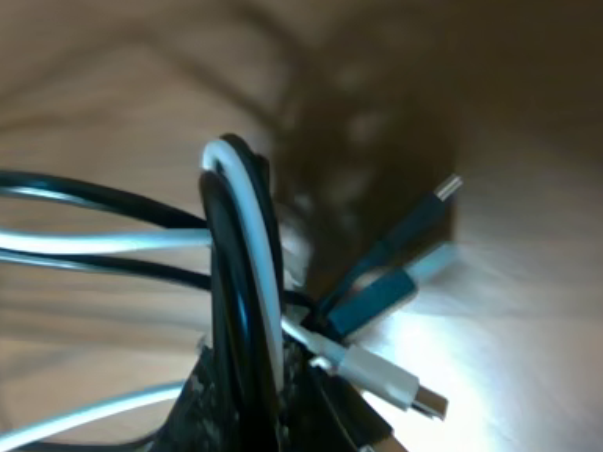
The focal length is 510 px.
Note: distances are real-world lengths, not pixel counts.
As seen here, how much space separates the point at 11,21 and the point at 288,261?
0.113m

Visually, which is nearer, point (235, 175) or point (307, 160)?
point (235, 175)

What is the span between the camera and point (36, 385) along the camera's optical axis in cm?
17.9

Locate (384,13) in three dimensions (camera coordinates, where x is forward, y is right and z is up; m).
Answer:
(0.125, 0.020, 0.051)

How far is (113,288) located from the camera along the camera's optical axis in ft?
0.527

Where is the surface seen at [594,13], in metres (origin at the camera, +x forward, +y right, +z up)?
(0.116, 0.062, 0.046)

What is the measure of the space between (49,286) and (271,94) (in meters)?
0.102

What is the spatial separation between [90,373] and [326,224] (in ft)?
0.332

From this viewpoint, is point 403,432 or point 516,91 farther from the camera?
point 403,432

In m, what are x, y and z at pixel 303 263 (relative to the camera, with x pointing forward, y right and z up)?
(0.144, 0.000, -0.011)

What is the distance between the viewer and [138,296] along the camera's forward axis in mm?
159

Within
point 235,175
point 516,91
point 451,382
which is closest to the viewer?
point 235,175

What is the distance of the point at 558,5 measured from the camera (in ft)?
0.384

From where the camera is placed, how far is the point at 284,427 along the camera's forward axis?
2.81 inches

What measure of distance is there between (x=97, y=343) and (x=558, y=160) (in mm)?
147

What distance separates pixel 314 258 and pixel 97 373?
3.53 inches

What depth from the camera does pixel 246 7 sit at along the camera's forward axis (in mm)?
131

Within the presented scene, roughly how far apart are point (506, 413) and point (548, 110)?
79 millimetres

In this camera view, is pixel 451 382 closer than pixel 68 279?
Yes

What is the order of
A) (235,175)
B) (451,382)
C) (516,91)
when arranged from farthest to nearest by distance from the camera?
1. (451,382)
2. (516,91)
3. (235,175)

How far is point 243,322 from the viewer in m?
0.081

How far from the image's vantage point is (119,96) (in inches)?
5.67

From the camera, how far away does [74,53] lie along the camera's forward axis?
0.144m
